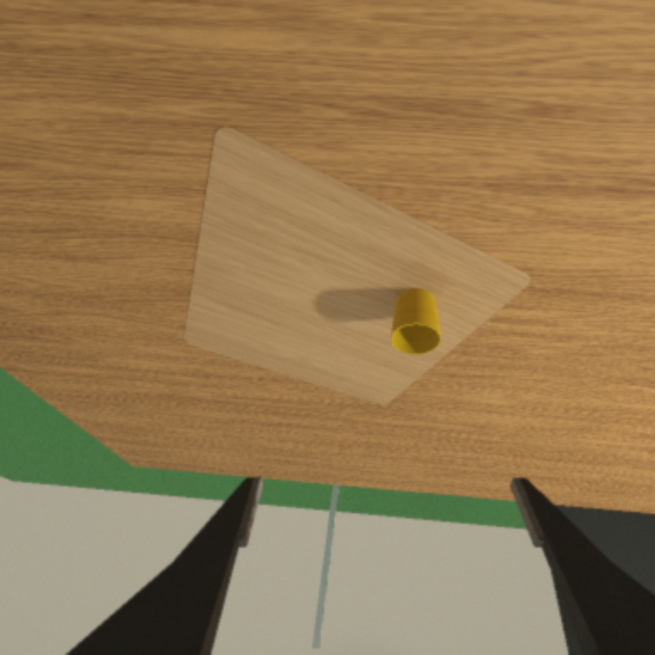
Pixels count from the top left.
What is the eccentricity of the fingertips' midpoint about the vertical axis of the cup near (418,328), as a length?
~0.157 m
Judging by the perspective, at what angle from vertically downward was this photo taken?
~51°
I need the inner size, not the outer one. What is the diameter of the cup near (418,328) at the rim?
~0.046 m
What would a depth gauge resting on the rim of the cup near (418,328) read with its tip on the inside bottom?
~0.046 m
